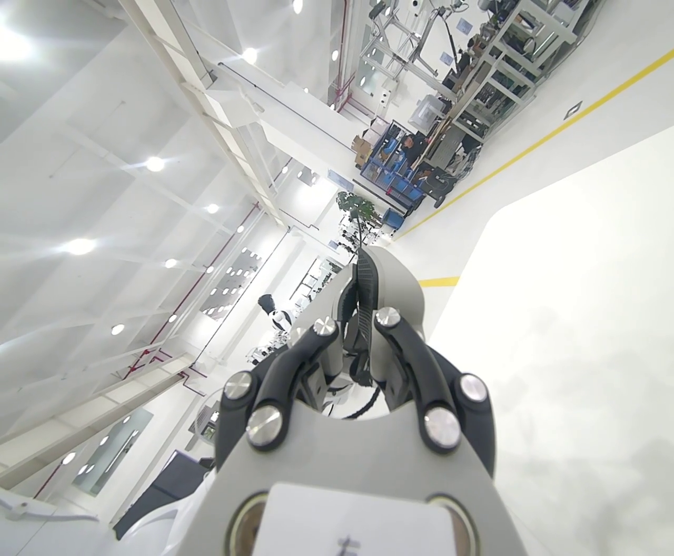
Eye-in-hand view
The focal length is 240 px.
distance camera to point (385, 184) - 15.6 feet
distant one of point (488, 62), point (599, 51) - point (488, 62)
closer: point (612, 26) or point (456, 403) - point (456, 403)
